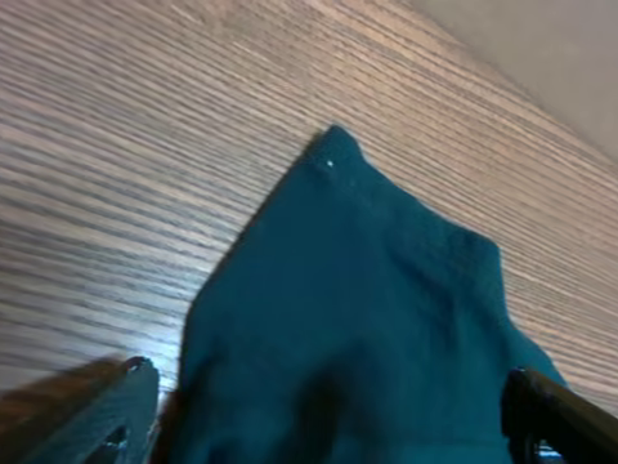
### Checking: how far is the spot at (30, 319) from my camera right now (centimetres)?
9.9 centimetres

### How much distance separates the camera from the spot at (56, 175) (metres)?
0.110 metres

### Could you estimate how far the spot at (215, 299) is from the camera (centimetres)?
12.1 centimetres

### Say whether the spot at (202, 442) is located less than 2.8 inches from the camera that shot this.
no

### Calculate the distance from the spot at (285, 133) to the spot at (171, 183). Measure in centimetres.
4.5 centimetres

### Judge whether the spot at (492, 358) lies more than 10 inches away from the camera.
no

